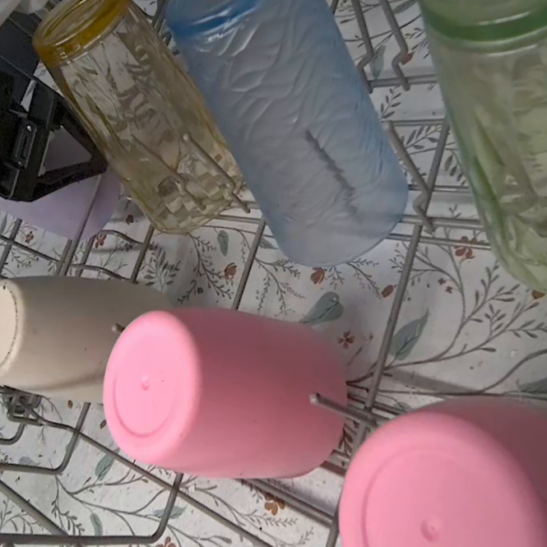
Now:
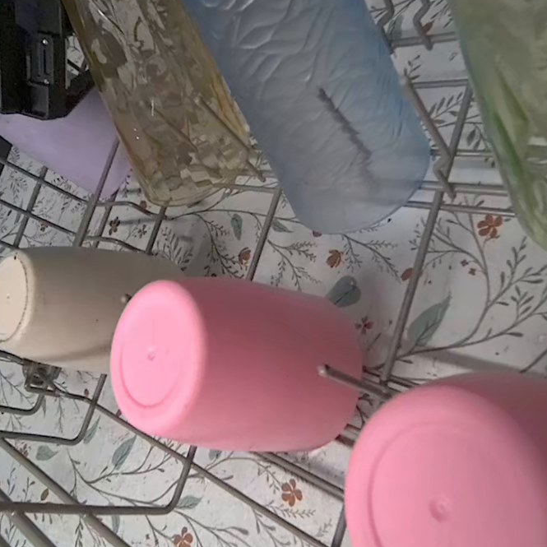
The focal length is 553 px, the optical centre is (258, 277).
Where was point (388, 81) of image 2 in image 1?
[369, 123]
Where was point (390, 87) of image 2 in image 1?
[371, 129]
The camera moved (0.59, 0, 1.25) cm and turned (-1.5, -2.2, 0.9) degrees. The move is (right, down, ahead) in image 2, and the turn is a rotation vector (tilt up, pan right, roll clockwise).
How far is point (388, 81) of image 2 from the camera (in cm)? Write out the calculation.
Same point in image 1: (369, 123)
Lens distortion: small, but non-square pixels can throw off triangulation
Depth by eye: about 24.1 cm
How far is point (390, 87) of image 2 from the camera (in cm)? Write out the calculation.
Same point in image 1: (371, 129)
Lens distortion: small, but non-square pixels can throw off triangulation
Depth by eye: about 24.3 cm
